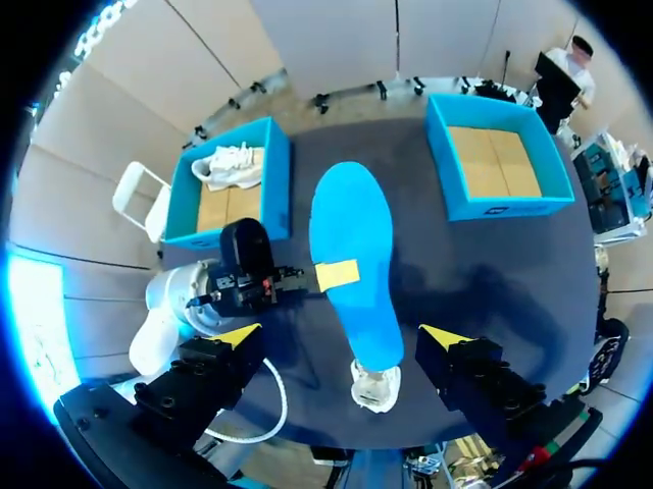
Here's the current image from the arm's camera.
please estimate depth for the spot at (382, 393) 32.9 centimetres
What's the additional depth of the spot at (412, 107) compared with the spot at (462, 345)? 128.2 centimetres
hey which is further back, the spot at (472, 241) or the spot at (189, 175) the spot at (189, 175)
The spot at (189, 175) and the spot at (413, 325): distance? 82.2 centimetres
